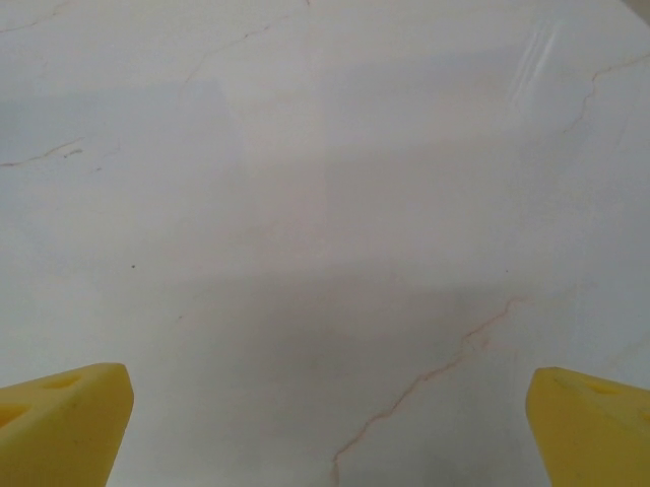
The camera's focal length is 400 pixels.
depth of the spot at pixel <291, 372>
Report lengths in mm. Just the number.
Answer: 167
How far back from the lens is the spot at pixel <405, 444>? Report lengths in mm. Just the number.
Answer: 151
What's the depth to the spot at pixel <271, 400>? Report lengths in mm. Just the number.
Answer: 162
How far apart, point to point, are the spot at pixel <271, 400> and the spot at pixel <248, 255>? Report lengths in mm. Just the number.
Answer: 71
